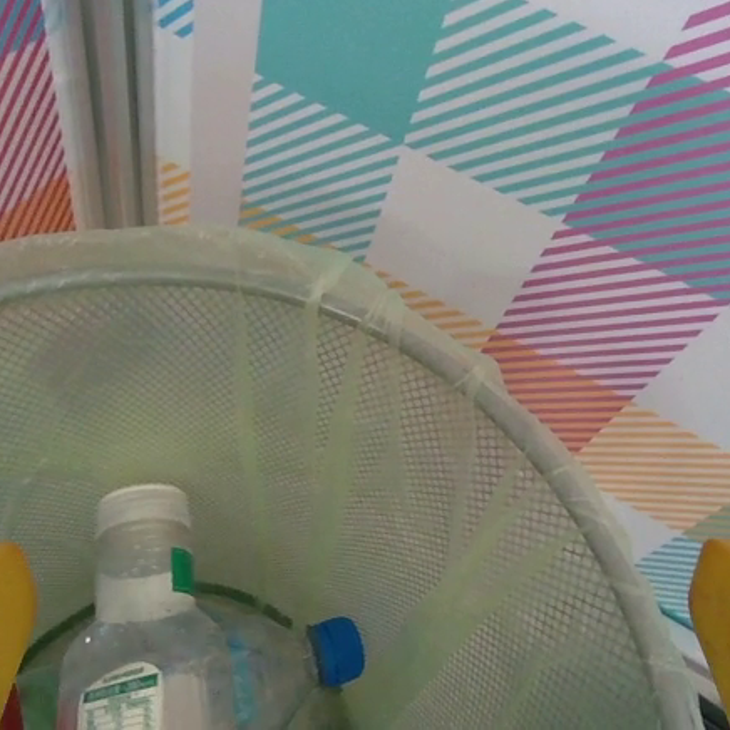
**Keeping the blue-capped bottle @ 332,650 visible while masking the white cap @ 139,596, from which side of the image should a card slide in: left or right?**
left

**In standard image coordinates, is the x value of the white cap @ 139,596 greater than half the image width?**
no

